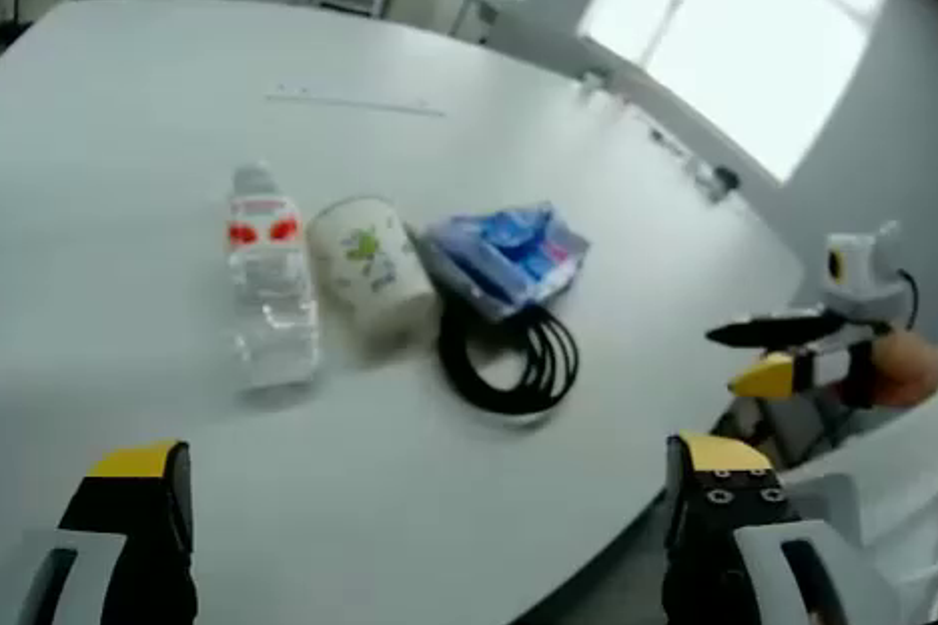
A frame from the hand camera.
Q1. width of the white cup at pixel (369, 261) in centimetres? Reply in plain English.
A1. The real width of the white cup at pixel (369, 261) is roughly 6.0 centimetres.

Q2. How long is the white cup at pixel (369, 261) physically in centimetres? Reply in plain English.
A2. The span of the white cup at pixel (369, 261) along its longest direction is 9.8 centimetres.

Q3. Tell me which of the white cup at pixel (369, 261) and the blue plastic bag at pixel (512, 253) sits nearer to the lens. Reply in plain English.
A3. The white cup at pixel (369, 261) and the blue plastic bag at pixel (512, 253) differ in depth, and the closer of them is the white cup.

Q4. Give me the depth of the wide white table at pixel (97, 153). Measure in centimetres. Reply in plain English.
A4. The distance between the lens and the wide white table at pixel (97, 153) is 31.4 centimetres.

